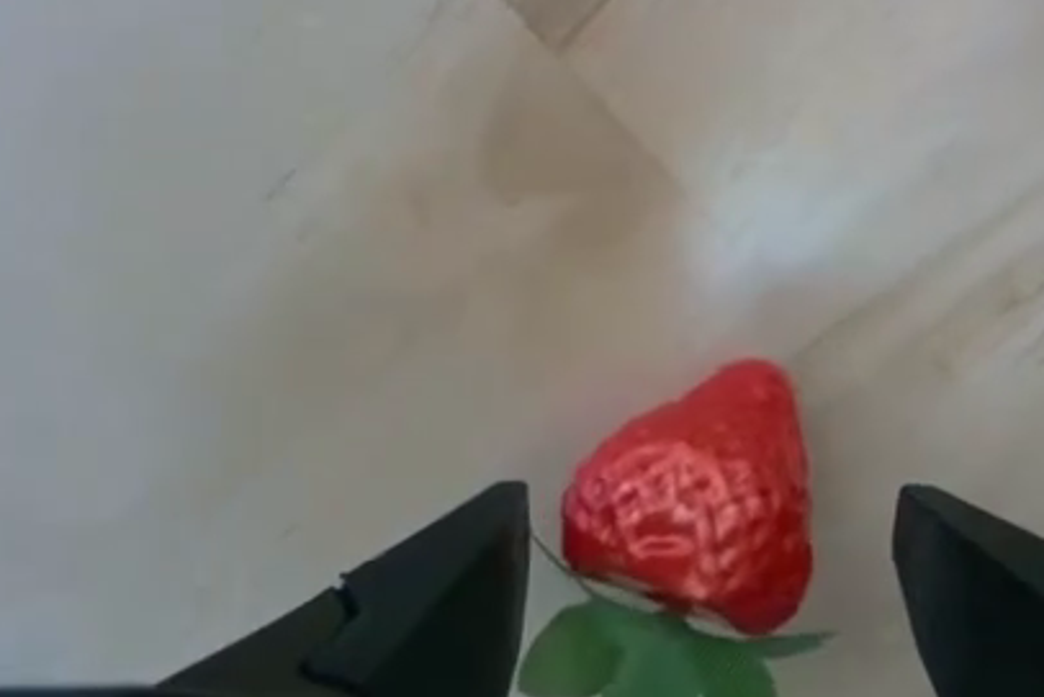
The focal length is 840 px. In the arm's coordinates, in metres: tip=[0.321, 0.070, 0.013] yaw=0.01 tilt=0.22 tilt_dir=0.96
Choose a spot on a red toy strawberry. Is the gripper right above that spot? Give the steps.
Red toy strawberry: at (693, 500)
Spot straight below the gripper: (716, 522)
Error right in the image ~ -0.005 m
Error up in the image ~ 0.006 m
Image right, in the arm's axes = (cos(yaw), sin(yaw)) = (cos(0.01), sin(0.01)) = (1.000, 0.010)
Image up, in the arm's axes = (-sin(yaw), cos(yaw)) = (-0.010, 1.000)
Move = error right * image right + error up * image up = -0.005 * (1.000, 0.010) + 0.006 * (-0.010, 1.000) = (-0.005, 0.006) m
Target = tip + move = (0.321, 0.070) + (-0.005, 0.006) = (0.316, 0.076) m
Distance to move = sqrt((-0.005)**2 + 0.006**2) = 0.008 m
Lined up (within 0.02 m)? 0.008 < 0.02, so yes
